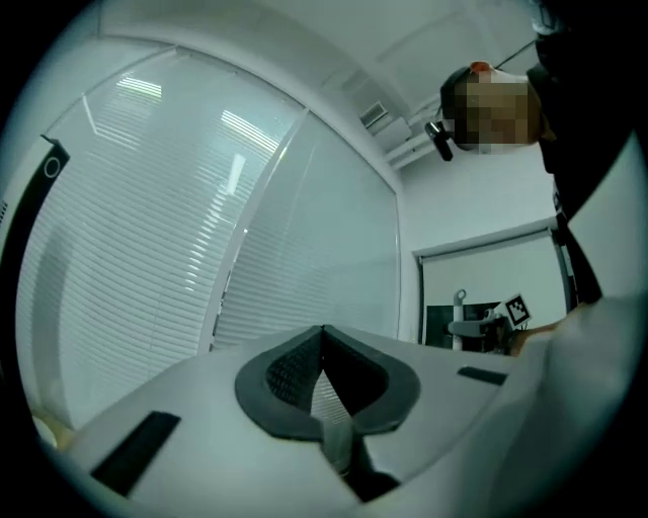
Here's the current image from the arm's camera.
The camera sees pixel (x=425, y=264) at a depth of 1.363 m.
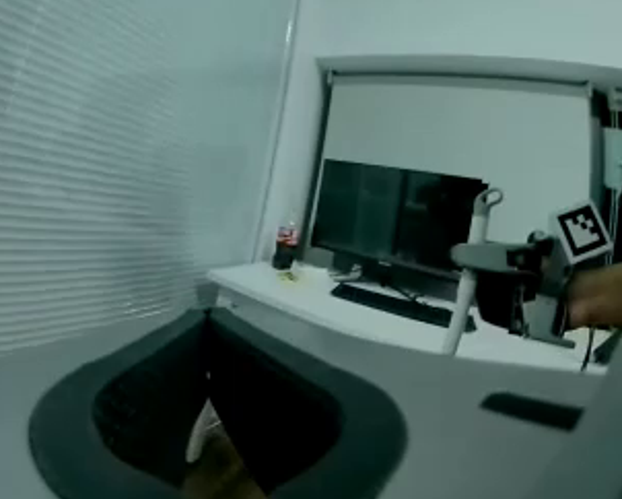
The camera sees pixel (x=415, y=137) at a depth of 1.431 m.
